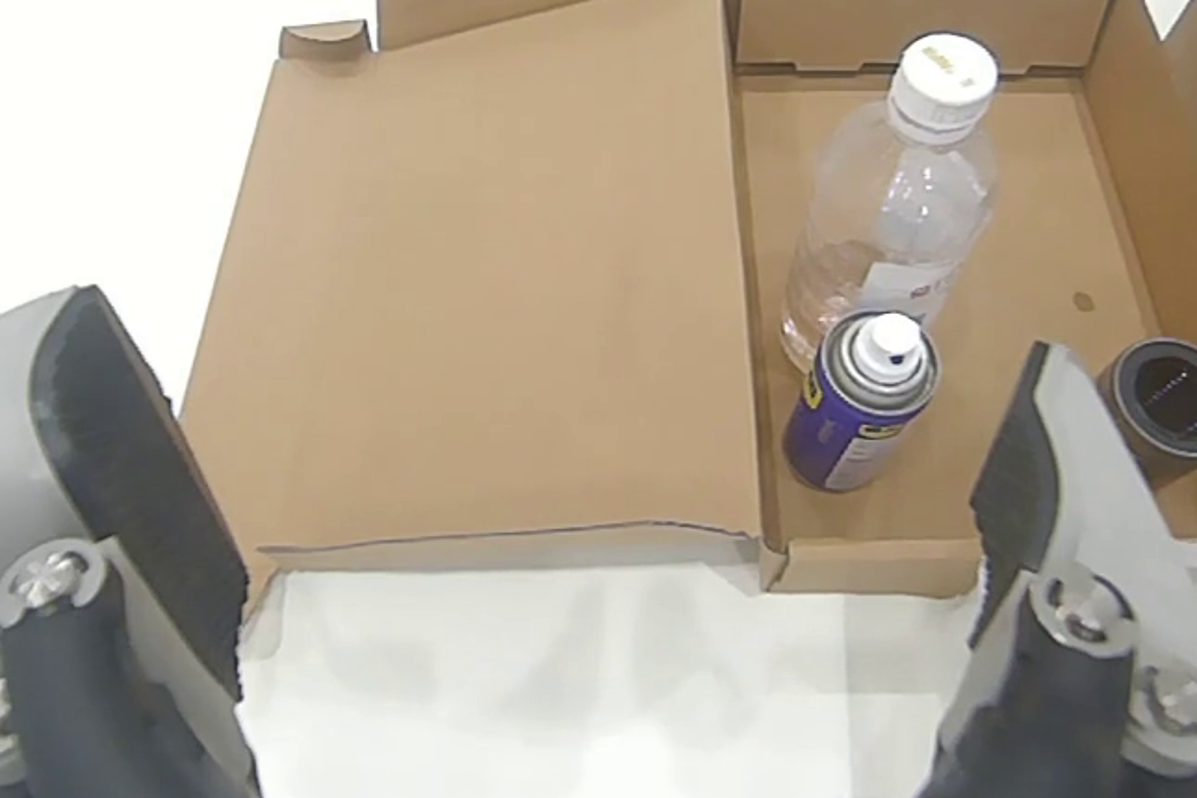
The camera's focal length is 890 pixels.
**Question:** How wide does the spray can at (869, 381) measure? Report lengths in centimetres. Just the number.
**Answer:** 3.9

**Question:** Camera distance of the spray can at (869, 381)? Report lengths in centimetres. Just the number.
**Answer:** 31.2

